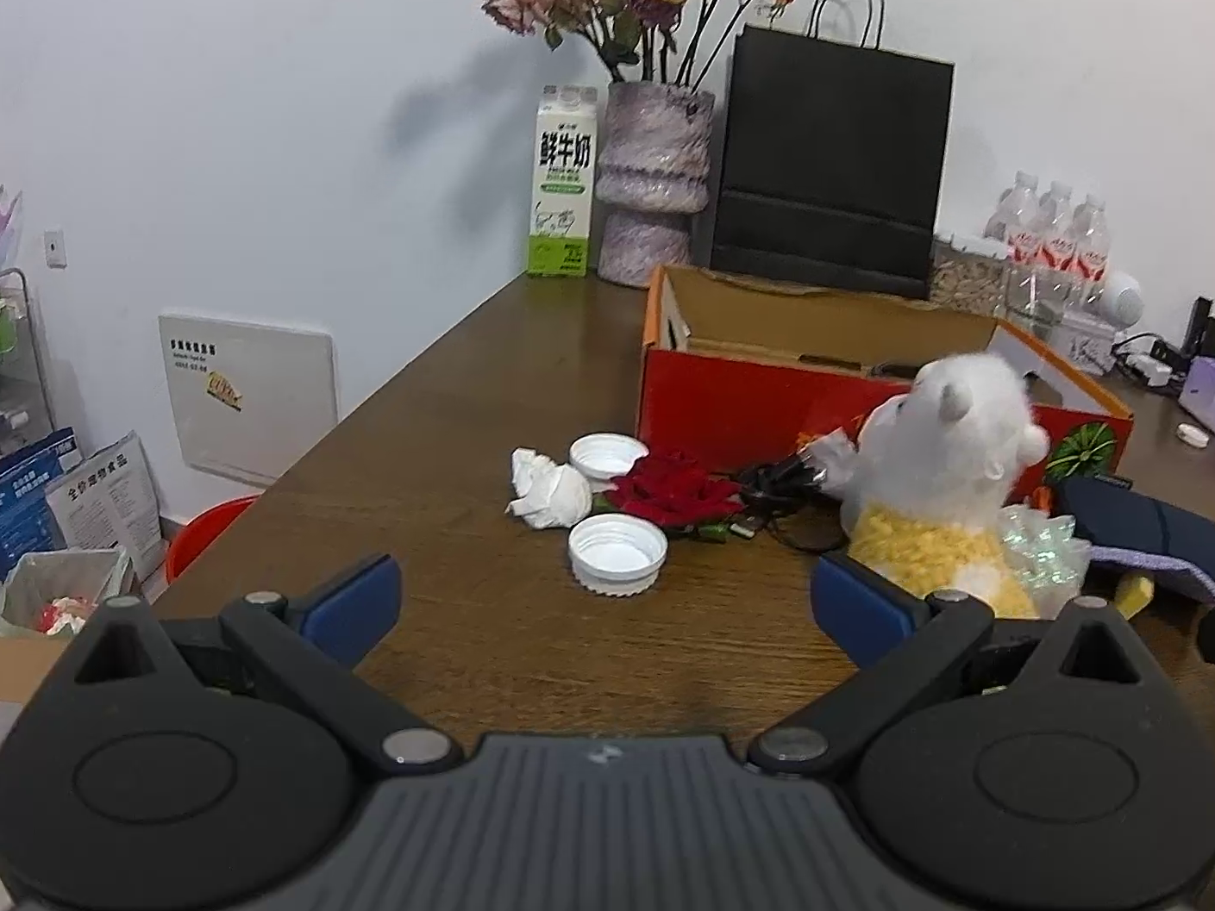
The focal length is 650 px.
- Starting at the camera, which would the arm touch after the shorter straight move, the small white cap at (614, 552) or the vase?
- The small white cap
- Suppose a person claims the vase is farther from the lens than the small white cap at (614, 552). Is that person right or wrong?
- Right
